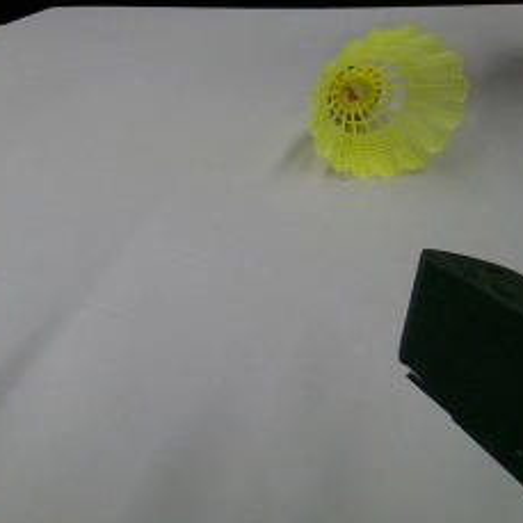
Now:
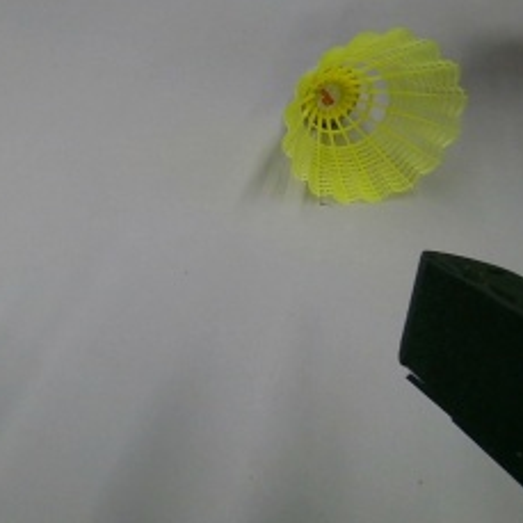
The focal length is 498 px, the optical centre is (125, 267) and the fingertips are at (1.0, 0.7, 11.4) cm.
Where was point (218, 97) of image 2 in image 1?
[254, 96]
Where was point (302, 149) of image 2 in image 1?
[326, 134]
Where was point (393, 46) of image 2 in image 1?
[405, 42]
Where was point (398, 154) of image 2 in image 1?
[412, 138]
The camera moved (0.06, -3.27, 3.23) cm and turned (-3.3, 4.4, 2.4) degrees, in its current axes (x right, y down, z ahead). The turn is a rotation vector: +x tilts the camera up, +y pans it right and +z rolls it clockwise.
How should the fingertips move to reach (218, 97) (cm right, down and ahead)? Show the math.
Match in image 1: (254, 96)
Lens distortion: small
Corrected for the turn = (254, 96) rotated by (3.3, -4.4, -2.4) degrees = (208, 62)
Parallax in y = 62 - 97 = -35 px
Pixels from centre = 62 - 267 = -205 px
Depth = (focal length * move down - pixels from centre * move ahead) / parallax = (498 * (-3.27) - (-205) * 3.23) / (-35) = (-1628.46 - (-662.15)) / (-35) = -966.31 / (-35) = 27.6 cm
Right of the camera = (x - centre x) * depth / focal length = (218 - 125) * 27.6 / 498 = 5.2 cm
Down from the camera = (y - centre y) * depth / focal length = (97 - 267) * 27.6 / 498 = -9.4 cm
Offset = (right, down, depth) - fingertips = (5.2, -9.4, 27.6) - (1.0, 0.7, 11.4) = (4.2, -10.1, 16.2) cm
Between the fingers? no
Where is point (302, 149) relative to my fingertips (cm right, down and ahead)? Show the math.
Match in image 1: (326, 134)
Lens distortion: small
Corrected for the turn = (326, 134) rotated by (3.3, -4.4, -2.4) degrees = (280, 99)
Parallax in y = 99 - 149 = -50 px
Pixels from centre = 99 - 267 = -168 px
Depth = (focal length * move down - pixels from centre * move ahead) / parallax = (498 * (-3.27) - (-168) * 3.23) / (-50) = (-1628.46 - (-542.64)) / (-50) = -1085.82 / (-50) = 21.7 cm
Right of the camera = (x - centre x) * depth / focal length = (302 - 125) * 21.7 / 498 = 7.7 cm
Down from the camera = (y - centre y) * depth / focal length = (149 - 267) * 21.7 / 498 = -5.1 cm
Offset = (right, down, depth) - fingertips = (7.7, -5.1, 21.7) - (1.0, 0.7, 11.4) = (6.7, -5.8, 10.3) cm
Between the fingers? no
